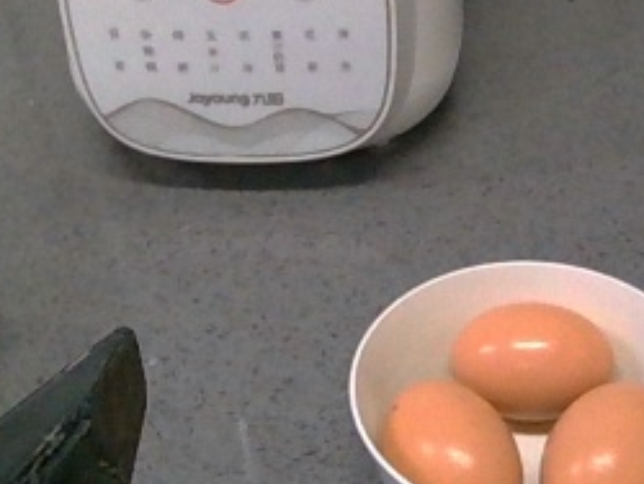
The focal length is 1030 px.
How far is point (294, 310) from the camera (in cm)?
43.7
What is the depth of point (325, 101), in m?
0.48
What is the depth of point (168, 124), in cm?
48.7
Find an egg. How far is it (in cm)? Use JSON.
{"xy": [444, 436], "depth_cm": 32.1}
